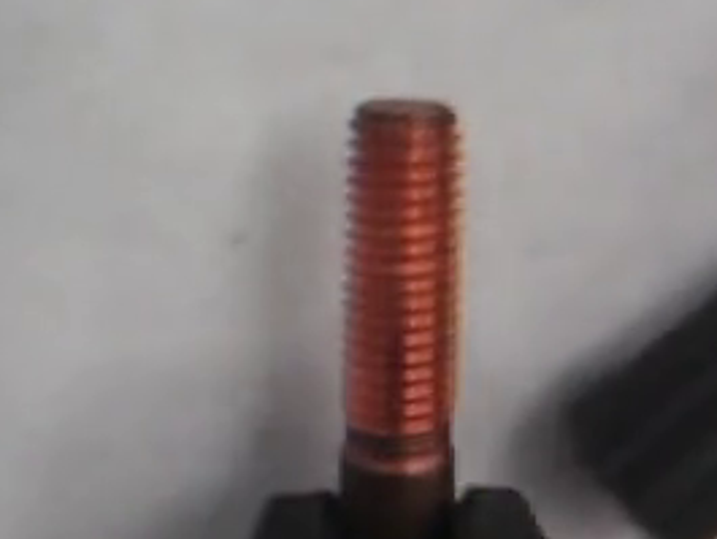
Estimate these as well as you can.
- Which is nearest the camera out of point 528,312 and point 420,529?
- point 420,529
- Please report the distance between the lens and point 196,177. Use metres.
- around 0.125m
- Can you tell how far point 293,247 is from the camera (metres)?
- around 0.128m
- What's the 3D distance point 420,529 to point 196,177 (metres)?
- around 0.039m
- Give me the range from the camera to point 710,28. Use metres.
- around 0.128m
- Along the viewing direction, how far away is point 569,369 (metres)?
- around 0.135m
